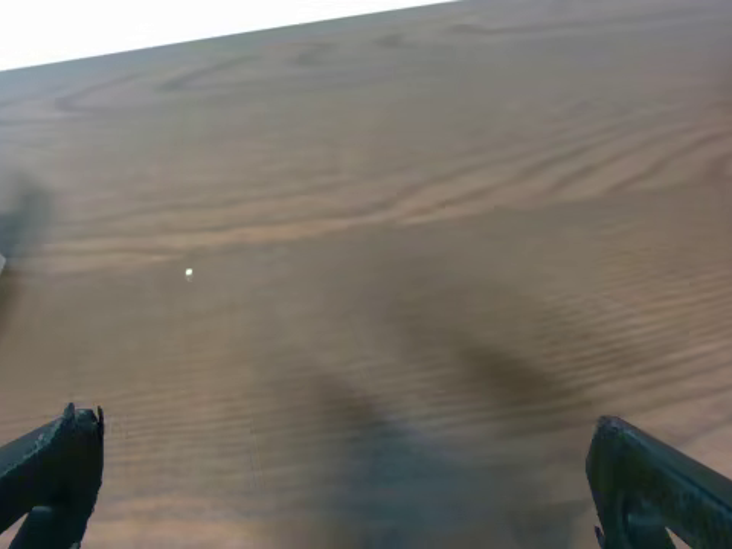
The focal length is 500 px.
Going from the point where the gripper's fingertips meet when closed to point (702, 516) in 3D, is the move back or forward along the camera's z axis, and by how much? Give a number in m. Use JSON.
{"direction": "back", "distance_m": 0.026}

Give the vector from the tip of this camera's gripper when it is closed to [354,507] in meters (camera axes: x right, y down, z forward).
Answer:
(0.000, 0.067, 0.121)

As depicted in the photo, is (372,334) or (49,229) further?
(49,229)

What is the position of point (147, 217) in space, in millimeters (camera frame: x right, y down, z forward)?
(-160, -42, 353)

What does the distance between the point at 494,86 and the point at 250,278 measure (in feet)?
0.918

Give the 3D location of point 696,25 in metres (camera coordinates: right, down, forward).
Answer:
(0.316, -0.239, 0.483)

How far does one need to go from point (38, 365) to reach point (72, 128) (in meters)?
0.265

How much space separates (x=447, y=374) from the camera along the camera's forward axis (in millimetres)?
255

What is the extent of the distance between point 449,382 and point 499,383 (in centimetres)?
2.5

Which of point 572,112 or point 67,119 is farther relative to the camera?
point 67,119

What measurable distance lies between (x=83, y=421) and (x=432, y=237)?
0.255m

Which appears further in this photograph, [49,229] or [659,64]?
[659,64]

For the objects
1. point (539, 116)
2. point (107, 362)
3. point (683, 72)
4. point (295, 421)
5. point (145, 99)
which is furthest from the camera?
point (145, 99)

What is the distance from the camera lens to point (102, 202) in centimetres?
36.8

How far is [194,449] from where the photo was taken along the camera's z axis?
0.776 feet

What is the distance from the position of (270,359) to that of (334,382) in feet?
0.127

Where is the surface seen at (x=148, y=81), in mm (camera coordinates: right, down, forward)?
(-222, -197, 492)

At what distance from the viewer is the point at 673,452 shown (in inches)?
3.12

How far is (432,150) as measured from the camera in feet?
1.251

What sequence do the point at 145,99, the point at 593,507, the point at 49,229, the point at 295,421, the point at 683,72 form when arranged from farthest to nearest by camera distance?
the point at 145,99, the point at 683,72, the point at 49,229, the point at 295,421, the point at 593,507

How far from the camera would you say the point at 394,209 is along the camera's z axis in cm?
33.9

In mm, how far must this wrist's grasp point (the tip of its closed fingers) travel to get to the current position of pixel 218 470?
160

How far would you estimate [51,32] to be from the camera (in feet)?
1.721

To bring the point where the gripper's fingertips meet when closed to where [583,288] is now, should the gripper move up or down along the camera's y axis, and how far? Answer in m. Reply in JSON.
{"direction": "up", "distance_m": 0.026}

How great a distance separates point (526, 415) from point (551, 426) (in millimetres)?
11

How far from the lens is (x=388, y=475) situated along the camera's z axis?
0.224 meters

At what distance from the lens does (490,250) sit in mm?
309
